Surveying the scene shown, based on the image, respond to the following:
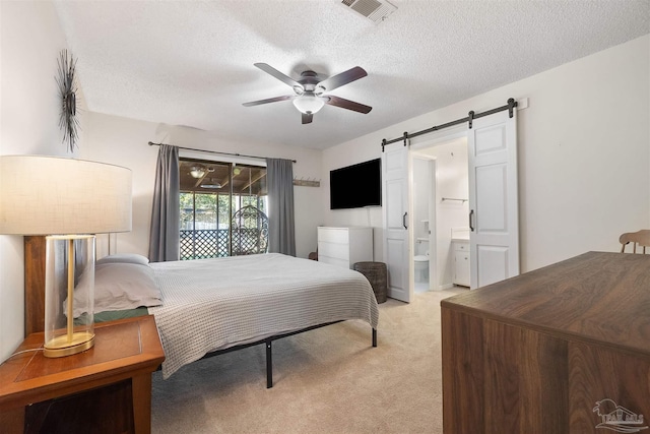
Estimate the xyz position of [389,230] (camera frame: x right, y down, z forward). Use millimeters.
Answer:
(924, 189, 4035)

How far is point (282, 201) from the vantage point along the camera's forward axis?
468 cm

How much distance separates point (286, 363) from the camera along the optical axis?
7.29 ft

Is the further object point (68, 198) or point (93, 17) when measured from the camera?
point (93, 17)

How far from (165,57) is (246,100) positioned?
3.01 feet

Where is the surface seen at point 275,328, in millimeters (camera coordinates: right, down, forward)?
(-333, 755, 1903)

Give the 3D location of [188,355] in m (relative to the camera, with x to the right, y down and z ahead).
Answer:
(-0.77, 0.78, 1.59)

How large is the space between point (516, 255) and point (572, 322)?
2.49 m

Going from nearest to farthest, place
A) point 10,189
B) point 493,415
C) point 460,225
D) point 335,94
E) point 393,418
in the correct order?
point 493,415 → point 10,189 → point 393,418 → point 335,94 → point 460,225

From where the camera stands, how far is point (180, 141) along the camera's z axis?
395 centimetres

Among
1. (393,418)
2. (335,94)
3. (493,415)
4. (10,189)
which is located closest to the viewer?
(493,415)

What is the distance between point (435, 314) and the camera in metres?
3.31

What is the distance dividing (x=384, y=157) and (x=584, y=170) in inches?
87.8

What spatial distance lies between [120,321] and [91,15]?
1.90 meters

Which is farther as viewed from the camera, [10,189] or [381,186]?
[381,186]

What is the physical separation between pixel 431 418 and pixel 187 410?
143 centimetres

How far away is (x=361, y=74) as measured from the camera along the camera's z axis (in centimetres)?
206

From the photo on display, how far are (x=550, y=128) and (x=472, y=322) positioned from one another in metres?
2.72

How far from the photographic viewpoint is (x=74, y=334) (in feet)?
3.77

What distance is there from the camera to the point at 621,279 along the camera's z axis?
1.02m

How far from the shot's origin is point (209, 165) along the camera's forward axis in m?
4.40

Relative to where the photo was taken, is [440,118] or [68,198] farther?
[440,118]

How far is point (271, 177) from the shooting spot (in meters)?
4.63
